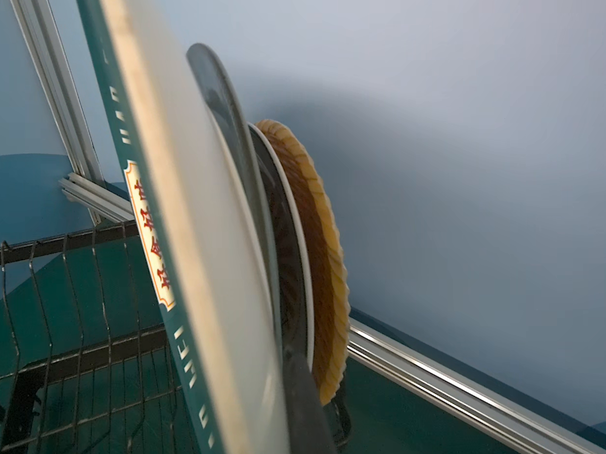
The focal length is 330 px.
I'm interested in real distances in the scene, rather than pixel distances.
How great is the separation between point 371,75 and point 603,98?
155 millimetres

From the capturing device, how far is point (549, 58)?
238 mm

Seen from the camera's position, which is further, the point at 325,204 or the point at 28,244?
the point at 28,244

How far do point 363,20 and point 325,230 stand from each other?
19.0 cm

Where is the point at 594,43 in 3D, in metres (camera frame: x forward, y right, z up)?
(0.226, 0.187, 0.112)

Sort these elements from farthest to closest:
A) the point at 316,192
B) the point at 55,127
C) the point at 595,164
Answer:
the point at 55,127 > the point at 595,164 > the point at 316,192

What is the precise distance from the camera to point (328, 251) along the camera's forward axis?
0.163 meters

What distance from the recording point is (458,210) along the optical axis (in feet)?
1.095

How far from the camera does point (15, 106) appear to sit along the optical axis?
16.61 inches

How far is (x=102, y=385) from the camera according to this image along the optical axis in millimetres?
415

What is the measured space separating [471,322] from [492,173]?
7.18 inches

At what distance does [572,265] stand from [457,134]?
0.152m

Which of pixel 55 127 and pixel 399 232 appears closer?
pixel 399 232

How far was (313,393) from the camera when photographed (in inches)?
3.25

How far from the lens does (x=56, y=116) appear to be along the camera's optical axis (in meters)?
0.472

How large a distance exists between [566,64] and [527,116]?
3.8cm

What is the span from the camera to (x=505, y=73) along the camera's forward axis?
0.825 ft

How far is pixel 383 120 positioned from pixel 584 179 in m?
0.154

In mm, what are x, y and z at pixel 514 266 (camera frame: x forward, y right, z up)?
(349, 198, -32)

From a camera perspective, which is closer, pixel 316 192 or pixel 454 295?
pixel 316 192

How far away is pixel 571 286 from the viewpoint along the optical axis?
340 mm

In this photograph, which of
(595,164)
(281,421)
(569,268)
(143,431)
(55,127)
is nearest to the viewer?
(281,421)

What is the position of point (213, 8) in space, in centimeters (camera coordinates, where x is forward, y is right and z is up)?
(29.8, -8.8, 20.3)
